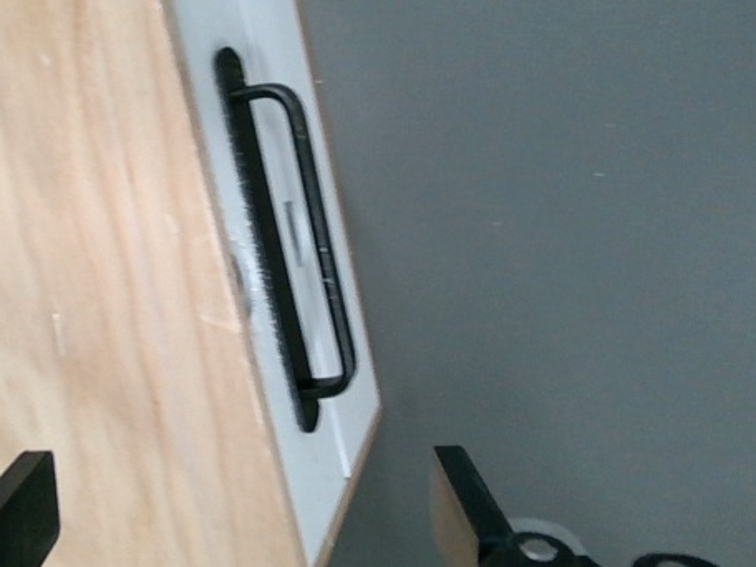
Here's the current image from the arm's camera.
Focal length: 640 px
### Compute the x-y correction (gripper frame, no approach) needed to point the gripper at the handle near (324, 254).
Right 2.9 centimeters, up 4.5 centimeters

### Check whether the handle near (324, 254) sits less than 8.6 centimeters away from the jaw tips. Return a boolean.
False

